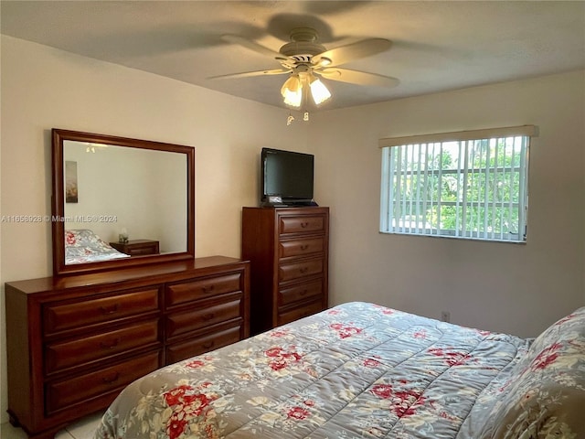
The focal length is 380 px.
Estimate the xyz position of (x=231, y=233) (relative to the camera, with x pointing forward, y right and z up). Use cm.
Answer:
(383, -61, -14)

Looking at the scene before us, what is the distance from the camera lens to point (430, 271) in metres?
3.66

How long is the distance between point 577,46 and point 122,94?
3.15 metres

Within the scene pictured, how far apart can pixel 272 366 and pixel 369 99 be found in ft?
9.55

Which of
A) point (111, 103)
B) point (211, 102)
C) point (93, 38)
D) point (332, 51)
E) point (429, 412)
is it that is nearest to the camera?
point (429, 412)

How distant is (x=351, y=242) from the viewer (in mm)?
4227

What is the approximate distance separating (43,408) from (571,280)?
12.2 feet

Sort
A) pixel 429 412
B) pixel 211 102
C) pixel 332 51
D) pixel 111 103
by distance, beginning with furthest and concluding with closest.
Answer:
pixel 211 102, pixel 111 103, pixel 332 51, pixel 429 412

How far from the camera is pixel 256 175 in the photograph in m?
4.04

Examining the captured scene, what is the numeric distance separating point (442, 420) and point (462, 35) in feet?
6.79

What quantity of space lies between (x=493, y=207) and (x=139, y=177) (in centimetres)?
299

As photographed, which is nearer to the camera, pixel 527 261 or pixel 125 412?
pixel 125 412

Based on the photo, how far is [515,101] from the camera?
3180 millimetres

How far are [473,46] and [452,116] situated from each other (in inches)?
44.7

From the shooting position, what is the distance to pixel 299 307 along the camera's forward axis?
3.98m

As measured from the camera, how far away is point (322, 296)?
4305mm

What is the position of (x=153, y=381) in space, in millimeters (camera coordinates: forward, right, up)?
(1589, -577, -672)

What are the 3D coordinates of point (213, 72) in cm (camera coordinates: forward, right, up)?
(303, -63, 116)

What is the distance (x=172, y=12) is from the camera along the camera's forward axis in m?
2.02

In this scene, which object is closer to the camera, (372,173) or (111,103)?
(111,103)

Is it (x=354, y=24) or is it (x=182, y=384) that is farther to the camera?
(x=354, y=24)

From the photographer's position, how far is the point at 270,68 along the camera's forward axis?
2.91 meters

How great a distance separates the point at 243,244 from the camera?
3.89 m
